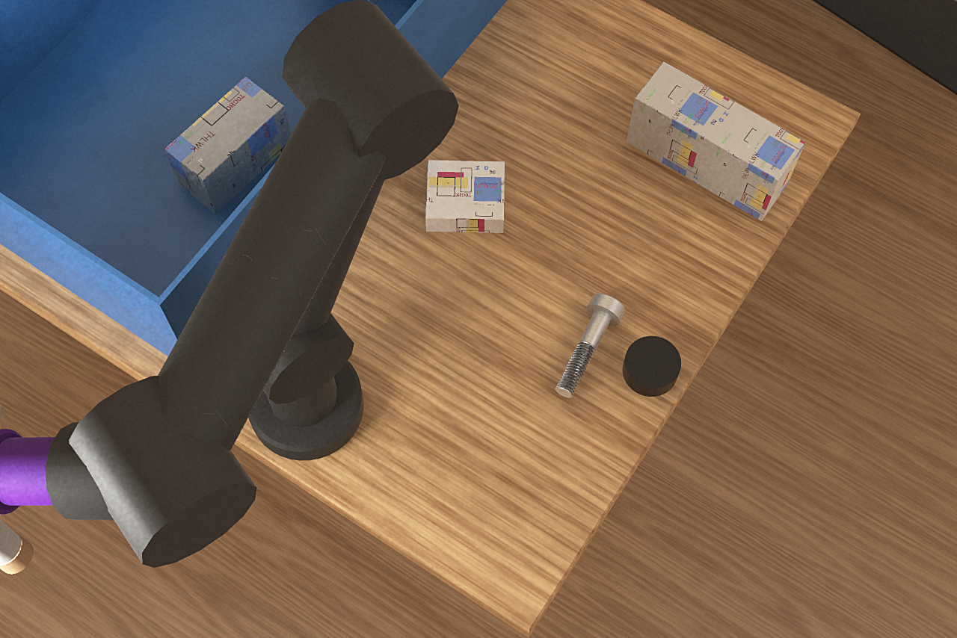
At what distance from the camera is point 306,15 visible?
5.083 feet

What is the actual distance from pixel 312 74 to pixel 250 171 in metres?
0.528

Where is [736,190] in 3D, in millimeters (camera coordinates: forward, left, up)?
(1421, -279, 139)

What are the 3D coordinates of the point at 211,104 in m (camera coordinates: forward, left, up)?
(1.497, 0.303, 0.244)

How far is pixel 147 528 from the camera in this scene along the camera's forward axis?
33.35 inches

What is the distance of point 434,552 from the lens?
1.285 meters

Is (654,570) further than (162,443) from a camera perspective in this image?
Yes

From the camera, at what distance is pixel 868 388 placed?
87.56 inches

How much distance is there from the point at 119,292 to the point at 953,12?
1.883m

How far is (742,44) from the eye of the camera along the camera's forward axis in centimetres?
251.7

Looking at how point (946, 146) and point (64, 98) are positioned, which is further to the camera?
point (946, 146)

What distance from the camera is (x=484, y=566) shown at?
1280mm

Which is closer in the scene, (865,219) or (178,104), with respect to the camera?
(178,104)

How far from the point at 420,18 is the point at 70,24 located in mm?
445

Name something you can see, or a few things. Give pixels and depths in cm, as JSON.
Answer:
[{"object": "bolt", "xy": [590, 340], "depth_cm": 134.9}, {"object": "cylinder", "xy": [651, 366], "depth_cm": 134.1}]

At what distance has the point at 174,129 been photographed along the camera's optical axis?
1483 mm

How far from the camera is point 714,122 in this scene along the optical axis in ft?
4.556

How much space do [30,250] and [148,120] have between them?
22.0 cm
